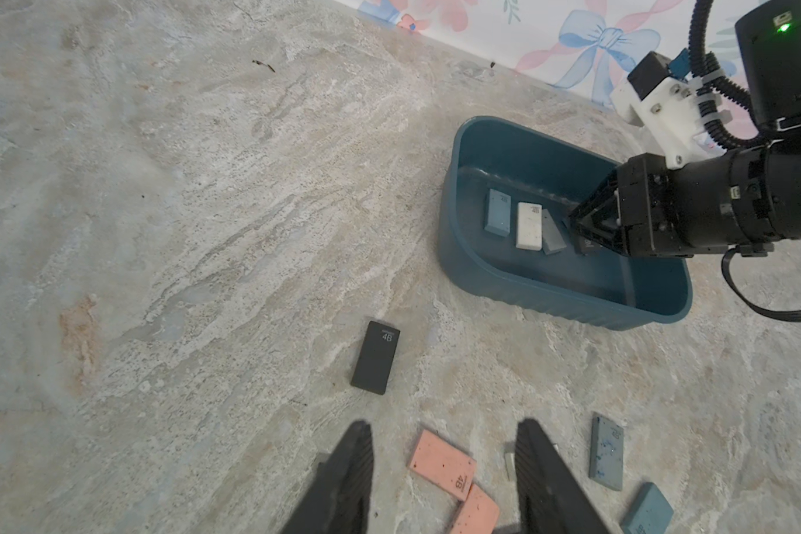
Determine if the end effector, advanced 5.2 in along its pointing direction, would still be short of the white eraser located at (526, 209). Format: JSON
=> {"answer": true}
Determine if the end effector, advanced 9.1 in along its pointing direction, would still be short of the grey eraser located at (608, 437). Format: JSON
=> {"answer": false}
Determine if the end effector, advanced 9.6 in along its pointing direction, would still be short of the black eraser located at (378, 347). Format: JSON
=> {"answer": false}
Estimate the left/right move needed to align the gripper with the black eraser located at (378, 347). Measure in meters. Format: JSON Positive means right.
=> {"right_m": -0.05}
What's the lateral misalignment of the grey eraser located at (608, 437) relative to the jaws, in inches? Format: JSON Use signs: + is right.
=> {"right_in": 5}
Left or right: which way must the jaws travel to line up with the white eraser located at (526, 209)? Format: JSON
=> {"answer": "right"}
